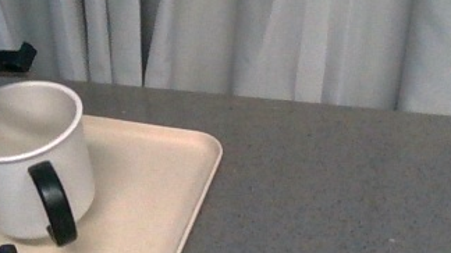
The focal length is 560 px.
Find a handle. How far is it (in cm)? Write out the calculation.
Pixel: (54, 203)
Endpoints: (40, 162), (67, 244)
Span in the image = √((67 − 40)² + (244 − 162)²) = 86 px
True span ≈ 6.3 cm
Depth = focal length × true span ÷ span in the image = 560 × 6.3 ÷ 86 = 41.0 cm
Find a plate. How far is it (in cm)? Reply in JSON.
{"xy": [135, 217], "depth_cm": 48.4}
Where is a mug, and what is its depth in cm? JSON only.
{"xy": [25, 161], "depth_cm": 38.4}
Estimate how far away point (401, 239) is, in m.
0.459
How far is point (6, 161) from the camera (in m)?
0.383
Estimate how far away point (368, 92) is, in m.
0.662
